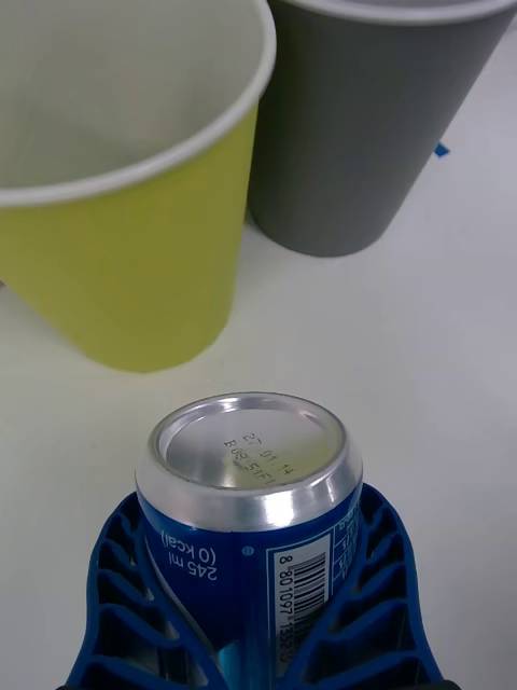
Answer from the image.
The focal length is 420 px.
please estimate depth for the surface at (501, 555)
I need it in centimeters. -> 29.0
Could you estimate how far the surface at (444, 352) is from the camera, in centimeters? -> 36.9
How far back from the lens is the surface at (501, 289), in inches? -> 15.5
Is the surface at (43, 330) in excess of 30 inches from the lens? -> Nope.
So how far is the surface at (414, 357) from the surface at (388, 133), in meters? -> 0.184
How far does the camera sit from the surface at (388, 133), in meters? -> 0.269
